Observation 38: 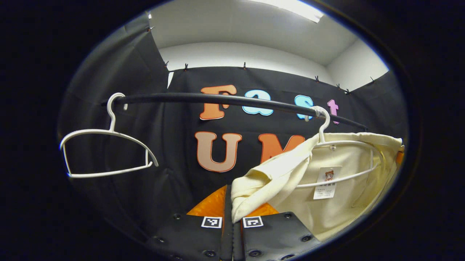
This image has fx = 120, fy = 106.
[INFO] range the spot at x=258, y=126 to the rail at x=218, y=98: 61 cm
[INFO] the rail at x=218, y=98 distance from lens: 18 cm
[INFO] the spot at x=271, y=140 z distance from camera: 71 cm
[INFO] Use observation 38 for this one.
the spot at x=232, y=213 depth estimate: 8 cm
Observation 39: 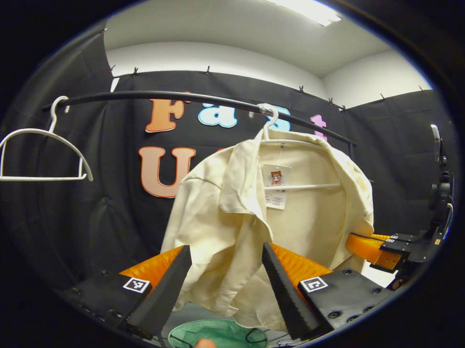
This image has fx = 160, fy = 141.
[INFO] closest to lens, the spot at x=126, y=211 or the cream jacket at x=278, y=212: The cream jacket at x=278, y=212
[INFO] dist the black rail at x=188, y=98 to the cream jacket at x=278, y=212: 28 cm
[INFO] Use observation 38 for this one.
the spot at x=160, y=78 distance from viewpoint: 69 cm
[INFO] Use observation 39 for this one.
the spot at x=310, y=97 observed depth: 101 cm
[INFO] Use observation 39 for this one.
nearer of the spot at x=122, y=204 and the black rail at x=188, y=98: The black rail at x=188, y=98
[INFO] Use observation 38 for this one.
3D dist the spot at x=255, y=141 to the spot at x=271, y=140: 11 cm
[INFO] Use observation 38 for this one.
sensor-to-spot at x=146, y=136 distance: 57 cm
